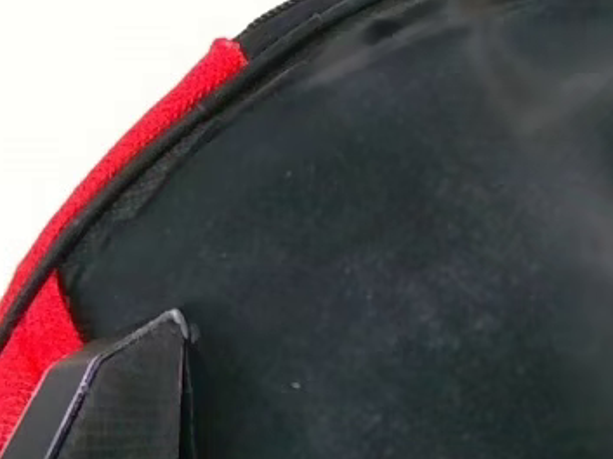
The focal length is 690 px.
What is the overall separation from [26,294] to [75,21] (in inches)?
2.57

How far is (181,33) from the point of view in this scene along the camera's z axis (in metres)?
0.14

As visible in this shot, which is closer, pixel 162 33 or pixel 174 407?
pixel 174 407

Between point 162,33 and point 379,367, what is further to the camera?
point 162,33

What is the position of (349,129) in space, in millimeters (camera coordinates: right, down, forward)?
(7, -16, 111)

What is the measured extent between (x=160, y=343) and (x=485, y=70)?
6.6cm

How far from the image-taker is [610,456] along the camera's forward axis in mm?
92

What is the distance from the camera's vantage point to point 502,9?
4.44 inches

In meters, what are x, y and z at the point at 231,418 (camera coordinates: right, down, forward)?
(-0.011, 0.028, 0.101)

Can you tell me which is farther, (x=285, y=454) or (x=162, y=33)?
(x=162, y=33)

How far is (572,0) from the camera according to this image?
112 millimetres

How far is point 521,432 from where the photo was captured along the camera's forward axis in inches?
3.73

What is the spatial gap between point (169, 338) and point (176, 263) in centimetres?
1.6

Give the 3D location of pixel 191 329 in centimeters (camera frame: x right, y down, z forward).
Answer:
(-1.7, 1.5, 10.4)

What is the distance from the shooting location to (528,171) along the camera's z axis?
0.11 metres

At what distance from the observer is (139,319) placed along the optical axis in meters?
0.10

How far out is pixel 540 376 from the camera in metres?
0.10

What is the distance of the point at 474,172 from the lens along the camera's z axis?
10.7cm

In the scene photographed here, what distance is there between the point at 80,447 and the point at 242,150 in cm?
5.6
